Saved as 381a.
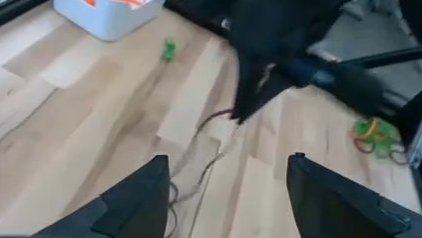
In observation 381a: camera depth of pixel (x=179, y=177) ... 40.4 cm
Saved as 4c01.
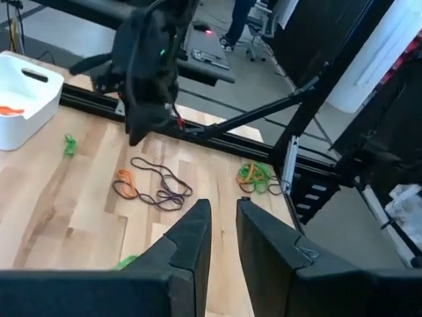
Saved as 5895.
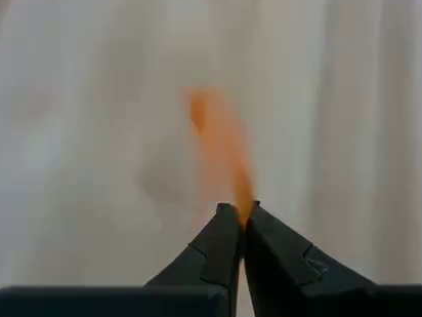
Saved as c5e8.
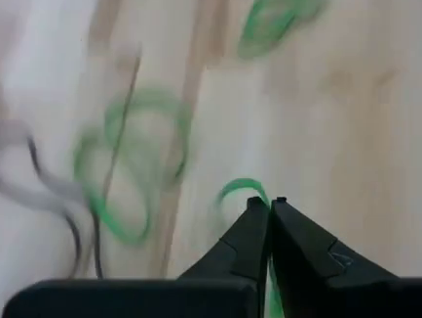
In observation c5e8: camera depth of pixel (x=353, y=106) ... 21.8 cm
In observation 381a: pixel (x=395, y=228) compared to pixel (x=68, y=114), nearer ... pixel (x=395, y=228)
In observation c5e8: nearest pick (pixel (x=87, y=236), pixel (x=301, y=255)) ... pixel (x=301, y=255)
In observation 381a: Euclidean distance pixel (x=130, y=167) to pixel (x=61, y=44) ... 23.1 cm
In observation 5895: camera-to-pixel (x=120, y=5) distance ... 18.5 cm
